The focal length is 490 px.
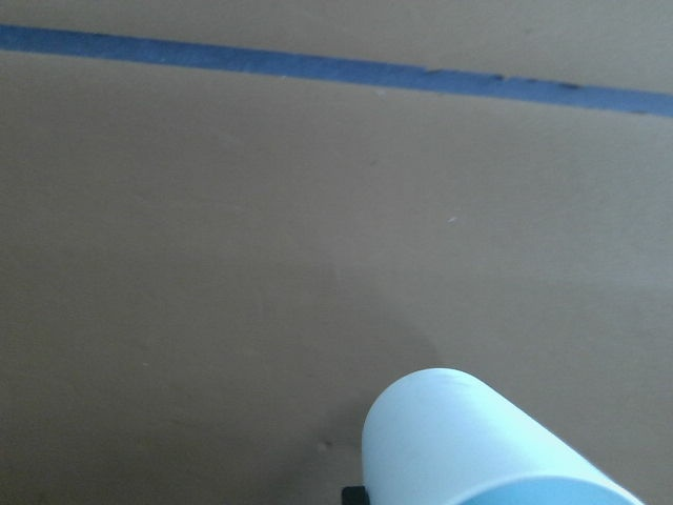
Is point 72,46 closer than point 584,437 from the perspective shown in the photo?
Yes

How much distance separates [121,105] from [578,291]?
8.43 inches

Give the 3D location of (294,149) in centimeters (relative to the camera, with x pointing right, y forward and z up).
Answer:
(-1.8, 20.8, 4.5)

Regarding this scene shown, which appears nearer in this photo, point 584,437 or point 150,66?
point 150,66

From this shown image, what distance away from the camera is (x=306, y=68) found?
0.207 meters

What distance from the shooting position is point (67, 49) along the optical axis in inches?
7.84

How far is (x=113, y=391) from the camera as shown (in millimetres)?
207

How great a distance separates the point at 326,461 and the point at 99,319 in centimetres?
11.5

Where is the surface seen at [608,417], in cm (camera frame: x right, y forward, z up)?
(12.5, 22.4, -7.4)

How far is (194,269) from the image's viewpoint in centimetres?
20.7

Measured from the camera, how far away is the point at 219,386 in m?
0.211

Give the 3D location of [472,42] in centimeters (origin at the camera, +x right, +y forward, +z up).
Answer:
(5.9, 21.3, 9.3)

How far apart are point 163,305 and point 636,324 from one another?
0.211 metres

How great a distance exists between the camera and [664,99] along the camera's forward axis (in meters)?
0.220

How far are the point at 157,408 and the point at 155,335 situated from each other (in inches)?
1.25

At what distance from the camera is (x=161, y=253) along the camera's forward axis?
206mm

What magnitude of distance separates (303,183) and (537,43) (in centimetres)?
12.1

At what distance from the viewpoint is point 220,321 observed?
0.209m

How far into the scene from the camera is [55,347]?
0.671 ft

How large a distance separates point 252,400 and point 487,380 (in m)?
0.105
